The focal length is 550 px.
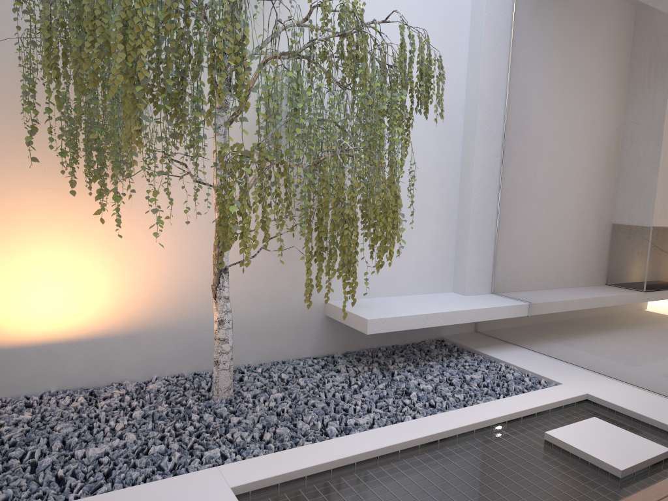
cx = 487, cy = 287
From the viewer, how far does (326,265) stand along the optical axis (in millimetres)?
2755

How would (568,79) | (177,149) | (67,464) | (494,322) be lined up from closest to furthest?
(177,149), (67,464), (568,79), (494,322)

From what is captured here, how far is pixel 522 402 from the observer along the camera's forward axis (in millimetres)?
3317

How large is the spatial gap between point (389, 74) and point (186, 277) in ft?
5.87

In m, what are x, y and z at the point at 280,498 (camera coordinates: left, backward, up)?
(0.83, -2.22, -0.85)

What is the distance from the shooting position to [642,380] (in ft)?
12.1

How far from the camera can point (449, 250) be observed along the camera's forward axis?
4739 millimetres

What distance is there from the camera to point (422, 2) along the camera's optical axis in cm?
420

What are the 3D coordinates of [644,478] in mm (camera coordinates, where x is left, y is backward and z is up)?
(-742, -2555, -889)

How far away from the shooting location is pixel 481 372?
393cm

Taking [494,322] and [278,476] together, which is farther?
[494,322]

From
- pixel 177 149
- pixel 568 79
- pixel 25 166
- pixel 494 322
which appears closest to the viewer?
pixel 177 149

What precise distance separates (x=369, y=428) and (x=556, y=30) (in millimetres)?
3167

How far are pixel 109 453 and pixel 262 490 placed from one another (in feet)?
2.68

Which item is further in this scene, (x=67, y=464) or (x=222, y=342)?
(x=222, y=342)

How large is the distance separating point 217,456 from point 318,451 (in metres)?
0.44

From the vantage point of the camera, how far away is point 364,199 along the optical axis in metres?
2.77

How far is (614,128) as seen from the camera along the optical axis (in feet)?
12.4

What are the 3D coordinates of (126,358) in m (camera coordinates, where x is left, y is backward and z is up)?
(2.20, -3.34, -0.43)

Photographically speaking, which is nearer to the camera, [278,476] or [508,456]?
[278,476]

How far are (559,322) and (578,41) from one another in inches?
81.8

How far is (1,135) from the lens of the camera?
2.83 metres

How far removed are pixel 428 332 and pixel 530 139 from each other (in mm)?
1808
